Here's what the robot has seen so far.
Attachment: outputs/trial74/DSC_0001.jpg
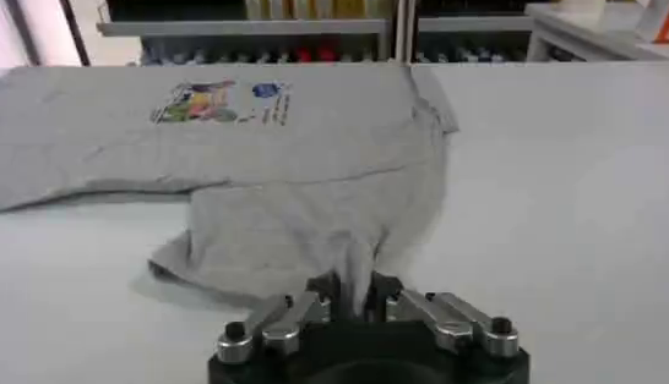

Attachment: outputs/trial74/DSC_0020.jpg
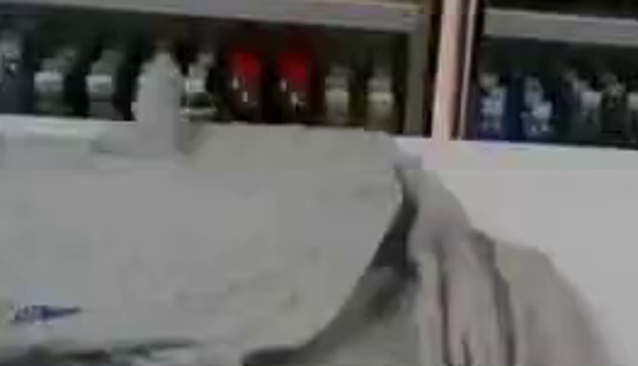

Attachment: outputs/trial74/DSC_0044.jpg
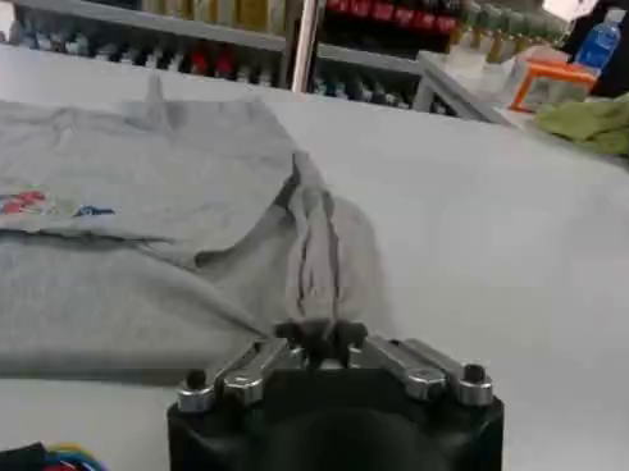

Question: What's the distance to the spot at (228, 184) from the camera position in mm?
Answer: 390 millimetres

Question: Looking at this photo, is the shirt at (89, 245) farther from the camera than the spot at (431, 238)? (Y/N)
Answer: N

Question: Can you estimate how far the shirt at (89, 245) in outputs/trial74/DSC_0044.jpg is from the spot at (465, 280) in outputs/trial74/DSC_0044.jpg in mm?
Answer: 291 millimetres

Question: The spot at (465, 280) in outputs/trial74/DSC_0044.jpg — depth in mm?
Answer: 353 millimetres

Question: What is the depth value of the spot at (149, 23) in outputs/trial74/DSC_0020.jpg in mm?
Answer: 1513 millimetres

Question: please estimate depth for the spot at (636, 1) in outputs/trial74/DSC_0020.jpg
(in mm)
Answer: 1270 millimetres

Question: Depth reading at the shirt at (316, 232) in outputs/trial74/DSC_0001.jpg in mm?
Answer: 266 millimetres

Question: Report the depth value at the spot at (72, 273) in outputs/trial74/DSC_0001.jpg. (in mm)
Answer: 246 millimetres

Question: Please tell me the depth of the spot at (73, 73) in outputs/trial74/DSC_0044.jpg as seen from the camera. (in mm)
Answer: 561 millimetres

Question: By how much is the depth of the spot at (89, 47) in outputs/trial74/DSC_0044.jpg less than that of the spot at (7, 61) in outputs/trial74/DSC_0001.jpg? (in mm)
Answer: 634 millimetres

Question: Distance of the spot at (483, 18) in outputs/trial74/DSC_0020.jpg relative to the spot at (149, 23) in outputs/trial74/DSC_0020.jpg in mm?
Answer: 629 millimetres

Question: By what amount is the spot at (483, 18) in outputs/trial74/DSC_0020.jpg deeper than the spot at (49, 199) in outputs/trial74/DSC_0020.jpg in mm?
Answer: 723 millimetres

